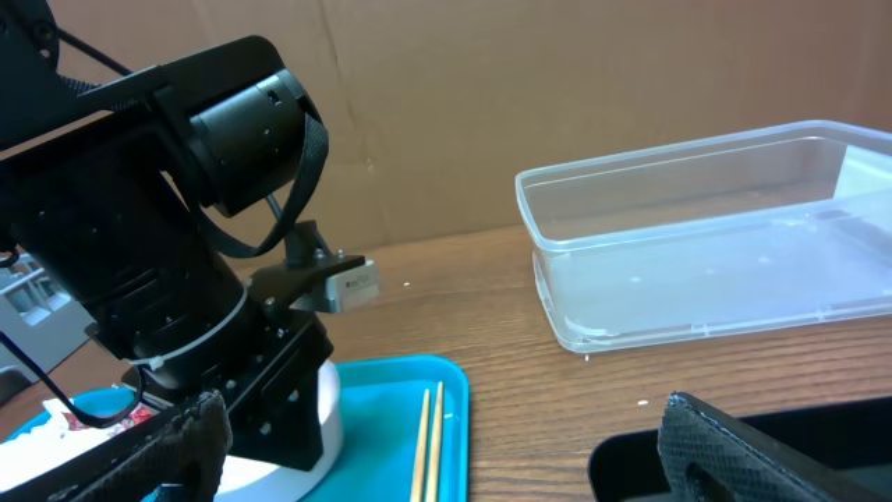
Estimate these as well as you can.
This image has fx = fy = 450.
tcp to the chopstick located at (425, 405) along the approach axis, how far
approx. 195 mm

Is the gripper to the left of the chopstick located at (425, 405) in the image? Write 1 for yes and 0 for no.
0

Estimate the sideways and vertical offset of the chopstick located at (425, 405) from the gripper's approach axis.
left 14 mm and down 183 mm

